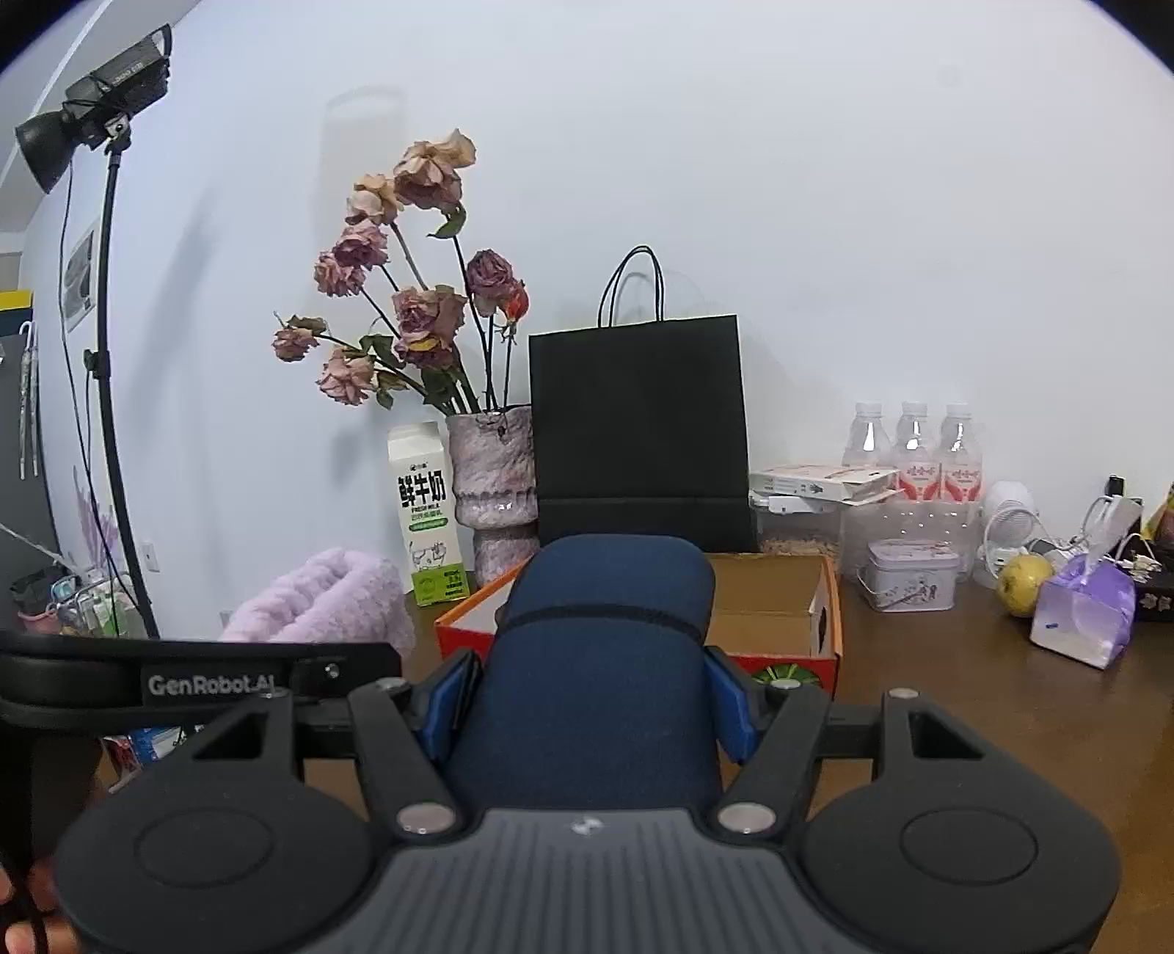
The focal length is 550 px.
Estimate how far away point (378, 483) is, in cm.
88.8
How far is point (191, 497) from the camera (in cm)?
109.6
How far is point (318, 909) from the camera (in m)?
0.037
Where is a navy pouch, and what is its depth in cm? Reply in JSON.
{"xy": [603, 645], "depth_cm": 12.4}
